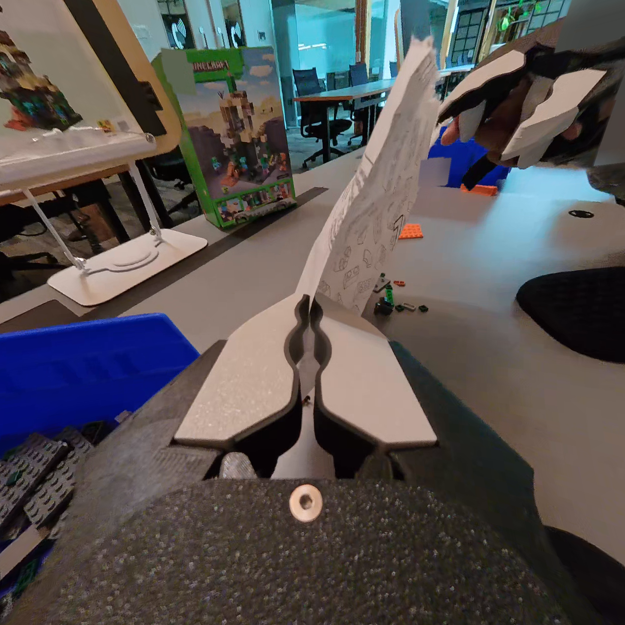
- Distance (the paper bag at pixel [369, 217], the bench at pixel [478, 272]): 32.7 cm.
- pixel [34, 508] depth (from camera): 17.8 cm.
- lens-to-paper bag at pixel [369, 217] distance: 12.1 cm.
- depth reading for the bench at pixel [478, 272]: 37.7 cm.
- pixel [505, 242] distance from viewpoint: 43.5 cm.
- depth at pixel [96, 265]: 46.8 cm.
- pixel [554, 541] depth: 15.0 cm.
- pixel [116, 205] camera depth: 303.6 cm.
